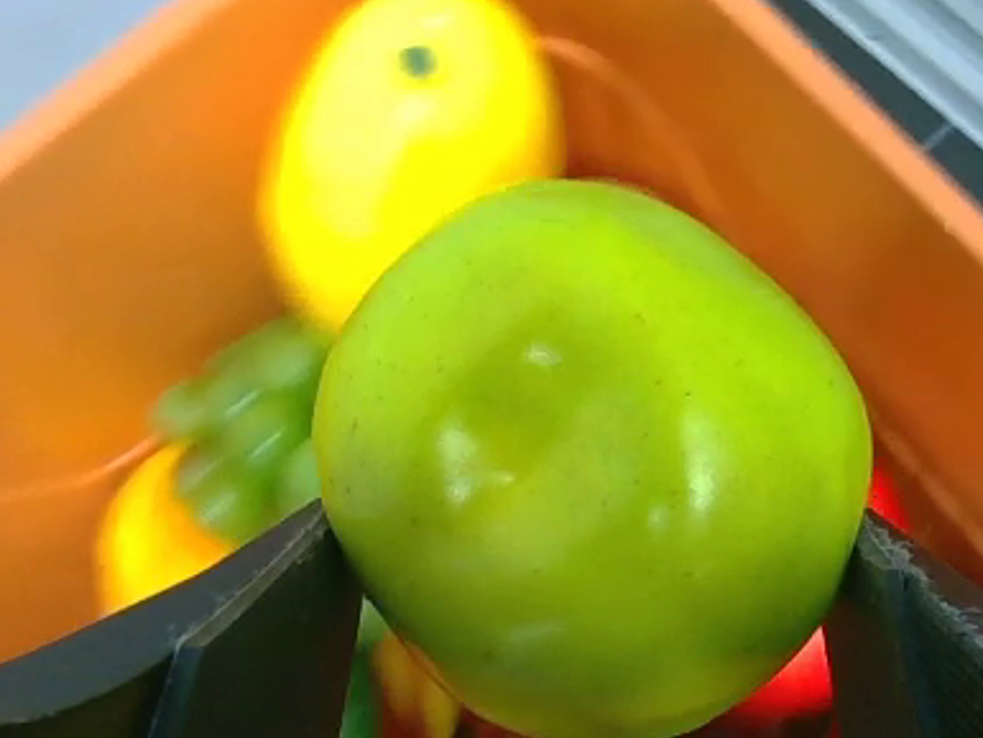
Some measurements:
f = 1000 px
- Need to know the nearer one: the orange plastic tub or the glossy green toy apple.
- The glossy green toy apple.
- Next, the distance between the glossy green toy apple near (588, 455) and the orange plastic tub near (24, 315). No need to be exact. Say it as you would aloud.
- One hundred seventy-two millimetres.
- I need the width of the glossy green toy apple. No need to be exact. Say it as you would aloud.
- Sixty-eight millimetres.
